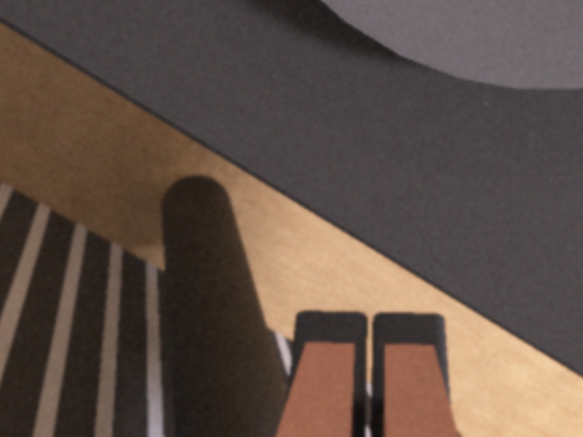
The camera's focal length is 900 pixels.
Pixel (55, 277) is farther from the camera than pixel (172, 47) by 27.4 inches.
Pixel (64, 219) is farther from the camera than pixel (537, 262) by 32.0 inches.
A straight line from pixel (64, 219) to pixel (266, 129) would be 35.0 inches long.
The depth at pixel (266, 129) is 12.0 inches.
A string stretched from pixel (55, 277) to pixel (172, 47) would measure 29.0 inches.
